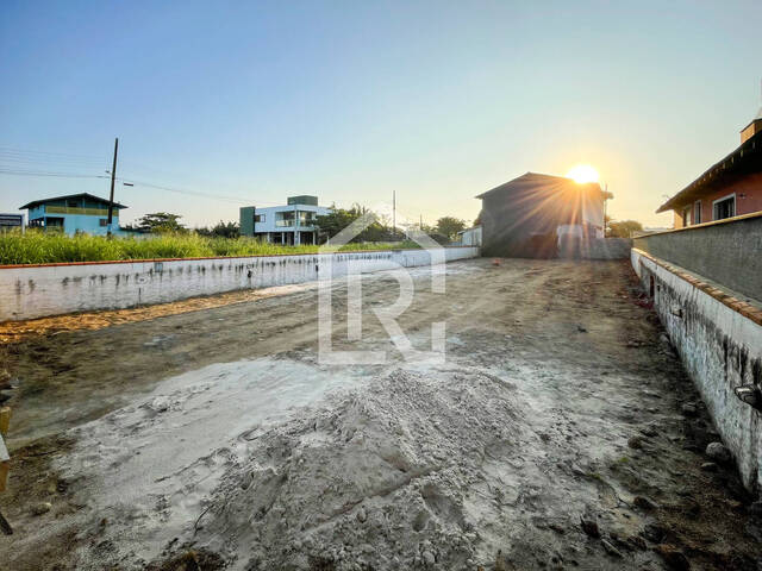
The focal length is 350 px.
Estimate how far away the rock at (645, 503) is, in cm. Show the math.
Edge pixels: (633, 498), (657, 509)
Physical span: about 18.0 cm
Apparent span = sqrt((657 - 633)^2 + (509 - 498)^2) = 26 px
Depth = focal length * physical span / apparent span = 350 * 18.0 / 26 = 242.3 cm
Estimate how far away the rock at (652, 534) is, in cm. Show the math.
Edge pixels: (643, 529), (664, 537)
Physical span: about 14.3 cm
Apparent span = sqrt((664 - 643)^2 + (537 - 529)^2) = 22 px
Depth = focal length * physical span / apparent span = 350 * 14.3 / 22 = 227.5 cm
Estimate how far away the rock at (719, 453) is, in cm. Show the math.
Edge pixels: (705, 452), (729, 452)
Physical span: about 20.4 cm
Apparent span = 729 - 705 = 24 px
Depth = focal length * physical span / apparent span = 350 * 20.4 / 24 = 297.5 cm
